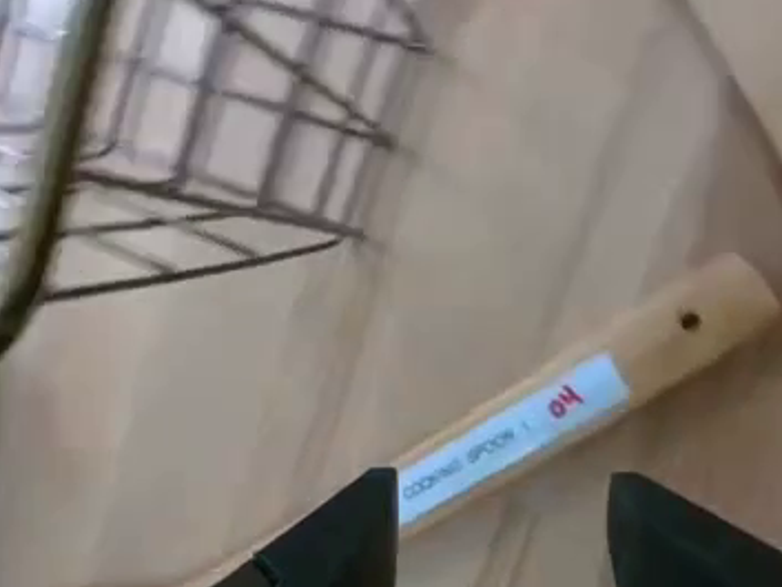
Projected onto the approach axis, the distance from the fingertips to the wooden cooking spoon near column 579, row 404 comes to 78 mm.
Seen from the wrist camera, the wooden cooking spoon near column 579, row 404 is offset from the fingertips by 26 mm to the right.
